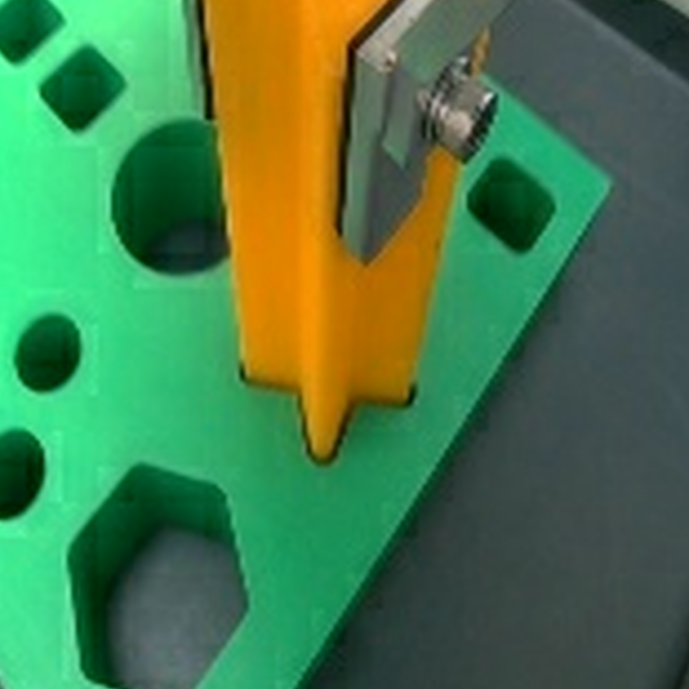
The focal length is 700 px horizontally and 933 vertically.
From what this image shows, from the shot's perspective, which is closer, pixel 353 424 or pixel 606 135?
pixel 353 424

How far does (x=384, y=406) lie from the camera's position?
21.9 cm

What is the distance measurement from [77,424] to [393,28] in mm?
142

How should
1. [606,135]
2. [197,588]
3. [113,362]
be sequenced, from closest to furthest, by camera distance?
[113,362], [197,588], [606,135]

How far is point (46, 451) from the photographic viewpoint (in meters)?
0.202

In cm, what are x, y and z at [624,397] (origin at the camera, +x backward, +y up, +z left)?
(-28.7, -1.5, -10.9)

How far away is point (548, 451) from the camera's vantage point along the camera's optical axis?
0.904ft

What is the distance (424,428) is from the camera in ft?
0.716

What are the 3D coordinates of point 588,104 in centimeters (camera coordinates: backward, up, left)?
(-34.1, 8.6, -11.6)

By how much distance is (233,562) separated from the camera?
246 millimetres

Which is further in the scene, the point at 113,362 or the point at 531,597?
the point at 531,597

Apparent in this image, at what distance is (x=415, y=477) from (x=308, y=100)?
10.7cm

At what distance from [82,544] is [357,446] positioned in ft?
0.279

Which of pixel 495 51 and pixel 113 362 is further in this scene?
pixel 495 51

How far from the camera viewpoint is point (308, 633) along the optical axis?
7.61 inches

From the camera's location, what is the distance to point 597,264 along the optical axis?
30.8 centimetres

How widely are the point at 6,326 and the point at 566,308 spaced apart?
0.218m

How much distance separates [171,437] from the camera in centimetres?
20.8

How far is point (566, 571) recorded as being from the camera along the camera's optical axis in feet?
0.851

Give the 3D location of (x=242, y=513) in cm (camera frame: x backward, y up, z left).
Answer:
(-20.3, -3.7, 3.0)

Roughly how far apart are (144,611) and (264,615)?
0.065m

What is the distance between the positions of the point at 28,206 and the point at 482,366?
0.524ft

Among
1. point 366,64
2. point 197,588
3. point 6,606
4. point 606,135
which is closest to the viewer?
point 366,64
